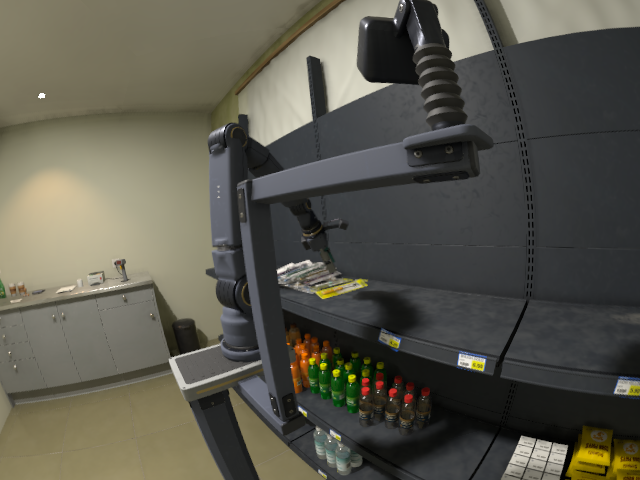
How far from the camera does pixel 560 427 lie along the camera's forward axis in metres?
0.49

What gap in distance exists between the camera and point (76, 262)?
1.87 m

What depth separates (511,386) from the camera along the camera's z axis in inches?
28.03

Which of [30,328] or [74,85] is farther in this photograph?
[74,85]

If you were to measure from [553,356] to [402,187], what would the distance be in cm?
73.8

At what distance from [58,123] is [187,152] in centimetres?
155.1

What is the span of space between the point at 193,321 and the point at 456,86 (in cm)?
279.2

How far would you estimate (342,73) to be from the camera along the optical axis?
1.18 metres

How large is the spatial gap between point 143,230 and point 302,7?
2.41m

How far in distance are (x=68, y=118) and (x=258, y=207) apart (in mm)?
3063

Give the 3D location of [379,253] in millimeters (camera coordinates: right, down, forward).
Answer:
(238, 54, 1065)

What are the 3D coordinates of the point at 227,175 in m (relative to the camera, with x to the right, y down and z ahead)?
(-0.182, -0.127, 0.503)

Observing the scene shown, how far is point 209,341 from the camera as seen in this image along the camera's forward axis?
2751 mm

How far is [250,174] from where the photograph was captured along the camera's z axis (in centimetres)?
185.0

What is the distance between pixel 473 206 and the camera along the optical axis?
74.4 cm

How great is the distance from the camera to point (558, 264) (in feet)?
1.80

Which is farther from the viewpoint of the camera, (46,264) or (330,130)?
(46,264)

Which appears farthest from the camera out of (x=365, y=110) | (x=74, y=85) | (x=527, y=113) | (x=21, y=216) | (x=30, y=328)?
(x=21, y=216)

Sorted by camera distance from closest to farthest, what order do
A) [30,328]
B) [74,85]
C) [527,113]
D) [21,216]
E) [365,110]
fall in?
[527,113] < [365,110] < [30,328] < [74,85] < [21,216]

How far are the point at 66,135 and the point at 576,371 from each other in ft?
11.60

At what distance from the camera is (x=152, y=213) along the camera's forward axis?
2397 mm

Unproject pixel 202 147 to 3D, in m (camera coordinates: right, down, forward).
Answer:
(-1.311, -1.032, 2.713)

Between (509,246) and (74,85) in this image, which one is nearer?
(509,246)
